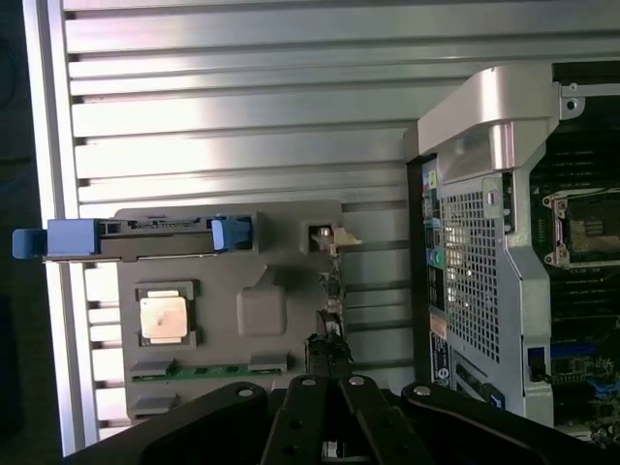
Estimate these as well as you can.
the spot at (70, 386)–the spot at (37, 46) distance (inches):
13.0
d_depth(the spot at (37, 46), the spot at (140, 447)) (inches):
11.2
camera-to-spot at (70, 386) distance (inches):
14.6
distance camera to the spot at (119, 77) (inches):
14.3
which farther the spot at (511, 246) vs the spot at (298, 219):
spot at (298, 219)
